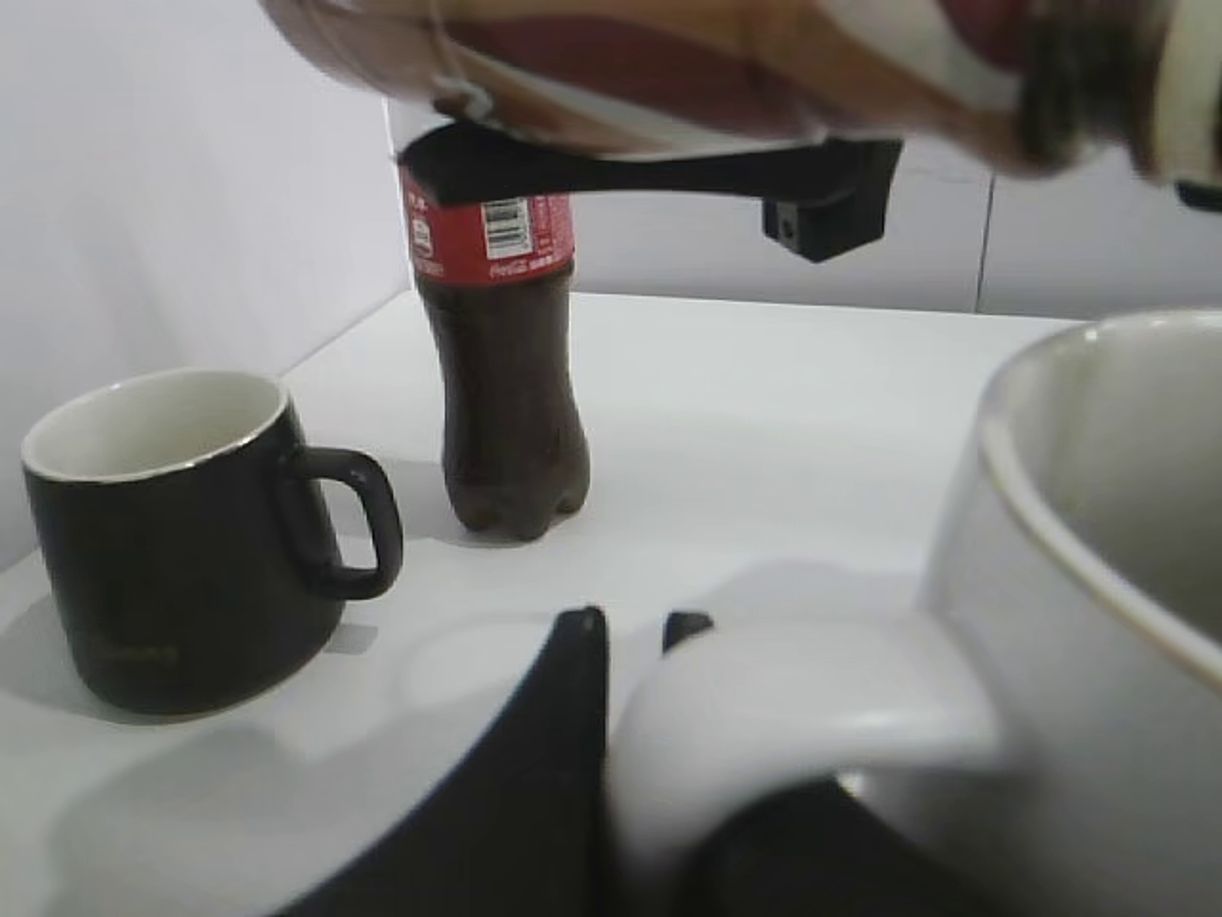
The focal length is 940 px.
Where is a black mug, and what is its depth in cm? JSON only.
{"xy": [174, 545], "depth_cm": 28.2}
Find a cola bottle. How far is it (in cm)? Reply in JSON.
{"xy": [501, 365], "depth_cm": 35.3}
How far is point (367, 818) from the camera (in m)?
0.265
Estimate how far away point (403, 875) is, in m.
0.065
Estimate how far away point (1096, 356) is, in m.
0.098
